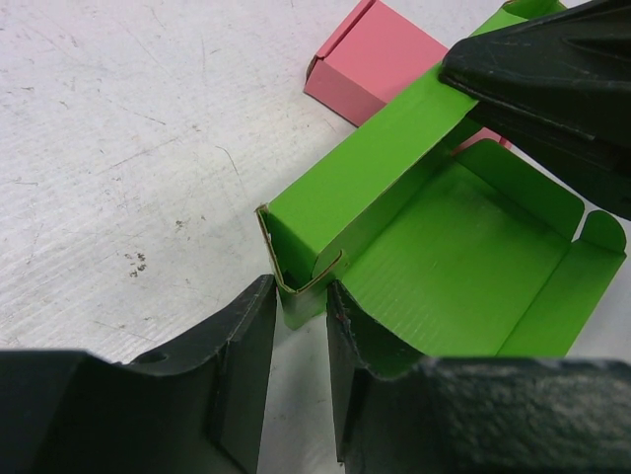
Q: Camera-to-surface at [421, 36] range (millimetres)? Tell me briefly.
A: Looks like 255 millimeters.
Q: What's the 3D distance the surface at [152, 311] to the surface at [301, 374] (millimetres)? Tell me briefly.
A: roughly 71 millimeters
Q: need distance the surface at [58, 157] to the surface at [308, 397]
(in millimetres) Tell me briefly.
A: Best guess: 160 millimeters.
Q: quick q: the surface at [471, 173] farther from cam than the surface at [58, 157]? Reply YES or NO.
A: YES
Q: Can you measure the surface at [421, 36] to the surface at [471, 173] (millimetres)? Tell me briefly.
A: About 104 millimeters.
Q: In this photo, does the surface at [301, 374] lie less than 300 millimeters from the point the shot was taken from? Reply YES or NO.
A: YES
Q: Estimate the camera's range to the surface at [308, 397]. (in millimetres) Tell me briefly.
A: 171 millimeters.
